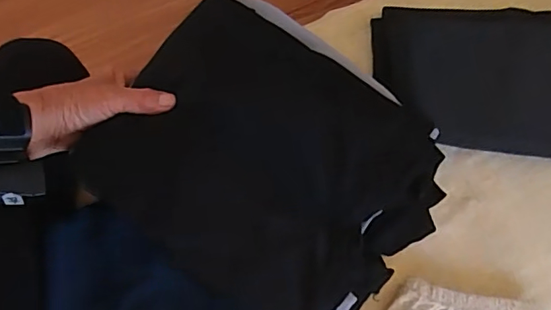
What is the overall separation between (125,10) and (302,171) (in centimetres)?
83.9

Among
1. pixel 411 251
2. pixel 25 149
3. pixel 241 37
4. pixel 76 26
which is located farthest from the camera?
pixel 76 26

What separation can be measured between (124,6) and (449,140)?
85.0 cm

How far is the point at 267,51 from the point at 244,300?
0.781 ft

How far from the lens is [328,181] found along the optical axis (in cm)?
46.0

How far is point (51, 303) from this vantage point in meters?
0.46

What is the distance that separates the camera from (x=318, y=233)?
45.3cm

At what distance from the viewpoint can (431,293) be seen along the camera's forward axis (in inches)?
20.54

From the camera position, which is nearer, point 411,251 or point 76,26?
point 411,251

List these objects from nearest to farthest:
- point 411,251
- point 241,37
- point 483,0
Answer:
1. point 241,37
2. point 411,251
3. point 483,0

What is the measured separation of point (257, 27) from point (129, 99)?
0.497ft

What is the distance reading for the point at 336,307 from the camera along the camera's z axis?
46.1cm

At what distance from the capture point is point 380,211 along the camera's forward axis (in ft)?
1.60

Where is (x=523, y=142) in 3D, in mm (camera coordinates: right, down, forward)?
(260, -14, 556)

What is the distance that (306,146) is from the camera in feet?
1.50

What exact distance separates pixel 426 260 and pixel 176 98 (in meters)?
0.32

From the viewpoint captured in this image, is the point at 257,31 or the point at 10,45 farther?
the point at 10,45

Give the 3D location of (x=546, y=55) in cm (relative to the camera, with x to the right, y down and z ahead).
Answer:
(27.5, -10.2, 53.7)

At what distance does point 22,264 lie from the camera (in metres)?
0.45

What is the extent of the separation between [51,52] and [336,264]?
410 mm

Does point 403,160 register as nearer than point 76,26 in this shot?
Yes

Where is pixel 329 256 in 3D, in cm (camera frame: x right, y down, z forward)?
(4.7, 9.0, 45.5)

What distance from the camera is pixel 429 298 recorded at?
0.52m
